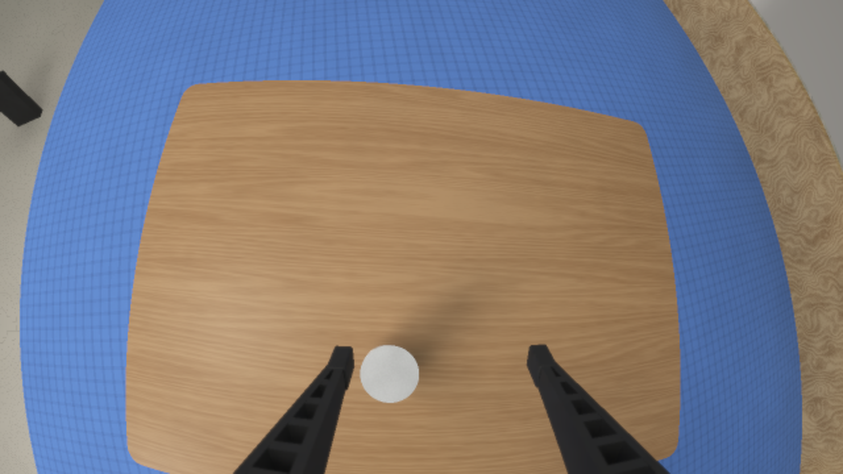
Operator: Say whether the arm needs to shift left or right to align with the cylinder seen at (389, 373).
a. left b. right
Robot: a. left
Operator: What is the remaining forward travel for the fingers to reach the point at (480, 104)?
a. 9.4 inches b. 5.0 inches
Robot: a. 9.4 inches
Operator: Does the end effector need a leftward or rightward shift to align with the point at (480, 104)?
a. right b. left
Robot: a. right
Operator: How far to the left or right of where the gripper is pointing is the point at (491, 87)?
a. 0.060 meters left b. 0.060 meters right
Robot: b. 0.060 meters right
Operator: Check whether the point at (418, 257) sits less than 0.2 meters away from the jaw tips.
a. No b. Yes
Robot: b. Yes
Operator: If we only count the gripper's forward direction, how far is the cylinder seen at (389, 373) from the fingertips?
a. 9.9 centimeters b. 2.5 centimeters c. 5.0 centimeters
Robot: c. 5.0 centimeters
